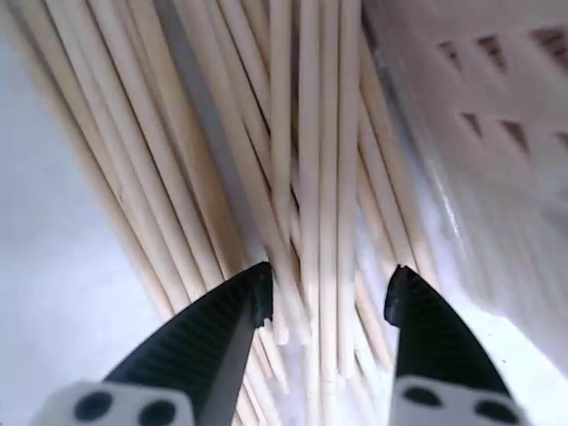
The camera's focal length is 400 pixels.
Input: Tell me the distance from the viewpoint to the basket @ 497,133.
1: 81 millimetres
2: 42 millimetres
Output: 1
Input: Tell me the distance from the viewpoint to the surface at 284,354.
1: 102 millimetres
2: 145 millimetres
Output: 2
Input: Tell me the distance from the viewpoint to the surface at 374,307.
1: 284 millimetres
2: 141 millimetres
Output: 2
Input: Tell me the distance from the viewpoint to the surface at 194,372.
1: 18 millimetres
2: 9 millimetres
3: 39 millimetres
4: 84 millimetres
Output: 4
